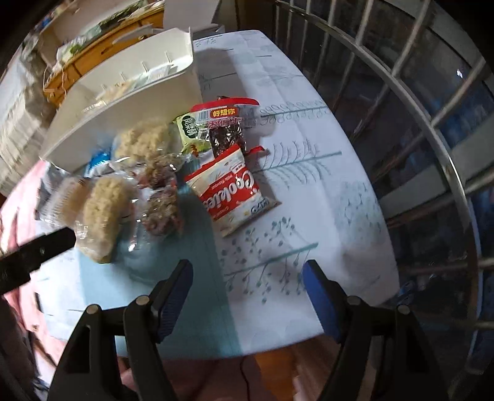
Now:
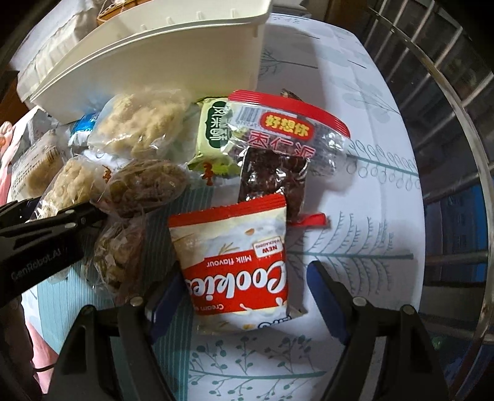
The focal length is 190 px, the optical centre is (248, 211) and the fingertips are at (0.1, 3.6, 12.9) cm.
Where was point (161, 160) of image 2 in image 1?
[166, 154]
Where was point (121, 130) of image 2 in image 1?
[134, 149]
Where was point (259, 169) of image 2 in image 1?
[217, 137]
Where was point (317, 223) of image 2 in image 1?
[259, 150]
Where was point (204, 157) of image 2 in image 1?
[189, 144]
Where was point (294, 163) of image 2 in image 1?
[233, 127]
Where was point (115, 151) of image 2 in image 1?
[135, 161]
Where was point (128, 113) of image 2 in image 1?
[134, 138]
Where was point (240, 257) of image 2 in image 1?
[226, 177]
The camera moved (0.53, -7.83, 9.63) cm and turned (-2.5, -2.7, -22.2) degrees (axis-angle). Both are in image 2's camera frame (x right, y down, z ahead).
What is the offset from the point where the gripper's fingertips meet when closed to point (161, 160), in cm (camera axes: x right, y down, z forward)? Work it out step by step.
Same point in image 1: (166, 154)
Lens distortion: noticeable, but triangulation still works here
With the camera's turn undone = (166, 154) rotated by (2.5, 2.7, 22.2) degrees = (204, 121)
Parallax in x = 204 - 161 = 43 px
Pixels from centre = 204 - 248 = -44 px
Depth = (focal length * move right - pixels from centre * move ahead) / parallax = (190 * 0.53 - (-44) * 9.63) / 43 = (100.7 - (-423.72)) / 43 = 524.42 / 43 = 12.2 cm
Right of the camera ~ -6.2 cm
Down from the camera ~ -3.6 cm
From the fingertips = (right, down, depth) - fingertips = (-6.2, -3.6, 12.2) - (0.1, 3.6, 12.9) = (-6.3, -7.2, -0.7) cm
Between the fingers? no
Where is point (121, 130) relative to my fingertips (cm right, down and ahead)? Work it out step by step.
Same point in image 1: (134, 149)
Lens distortion: too large to triangulate
Depth ~ 12.0 cm
Right of the camera ~ -10.5 cm
Down from the camera ~ -6.7 cm
From the fingertips = (right, down, depth) - fingertips = (-10.5, -6.7, 12.0) - (0.1, 3.6, 12.9) = (-10.6, -10.3, -0.9) cm
Between the fingers? no
